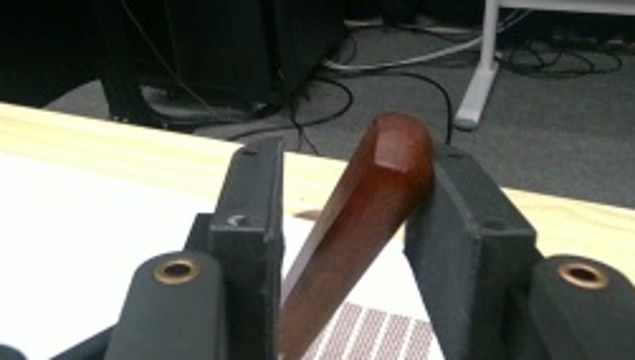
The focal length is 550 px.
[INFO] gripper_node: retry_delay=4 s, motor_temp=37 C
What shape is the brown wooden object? Long bar with faceted sides
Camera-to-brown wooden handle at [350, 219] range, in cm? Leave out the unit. 9
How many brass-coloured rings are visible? There are two brass-coloured rings.
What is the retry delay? The retry delay is 4 s.
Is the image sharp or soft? Somewhat soft and grainy
